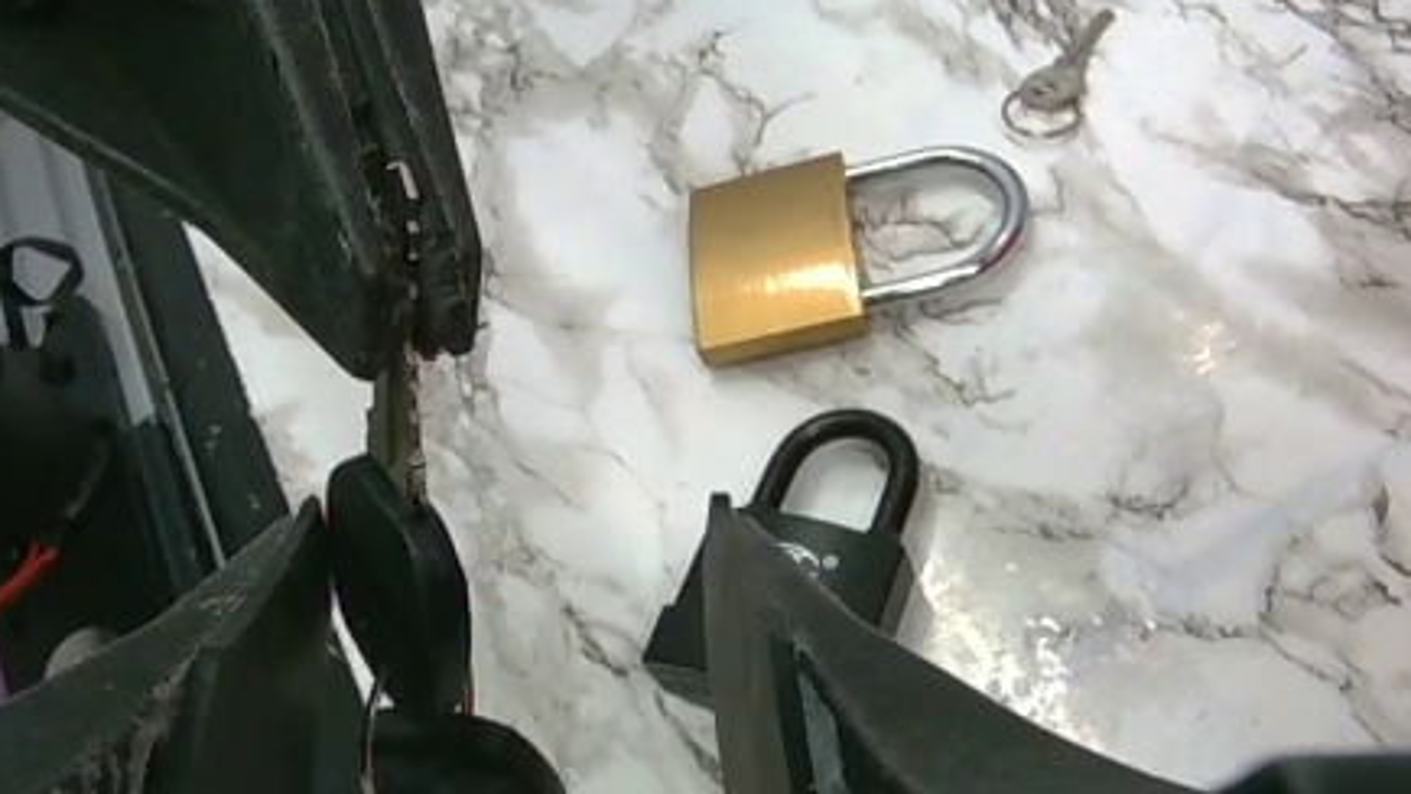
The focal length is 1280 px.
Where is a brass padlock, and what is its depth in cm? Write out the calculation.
Pixel: (778, 287)
Opposite edges: (693, 279), (1029, 204)
Apparent size = sqrt((1029 - 693)^2 + (279 - 204)^2) = 344 px
Physical size ≈ 9.9 cm
Distance from the camera = focal length * physical size / apparent size = 1280 * 9.9 / 344 = 36.8 cm
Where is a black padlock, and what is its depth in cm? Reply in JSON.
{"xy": [866, 571], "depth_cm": 30.8}
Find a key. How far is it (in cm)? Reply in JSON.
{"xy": [1054, 92], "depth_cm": 39.4}
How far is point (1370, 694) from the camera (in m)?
0.269
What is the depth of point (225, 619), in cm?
11.0
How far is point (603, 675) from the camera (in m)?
0.348
